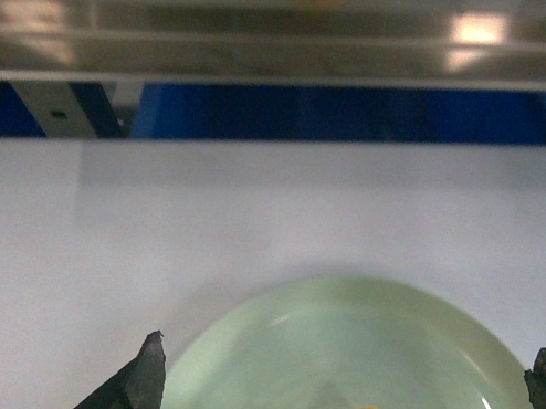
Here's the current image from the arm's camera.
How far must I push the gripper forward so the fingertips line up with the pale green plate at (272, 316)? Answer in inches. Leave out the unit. 3.9
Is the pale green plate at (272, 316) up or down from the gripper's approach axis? down
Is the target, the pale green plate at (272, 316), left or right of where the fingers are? left
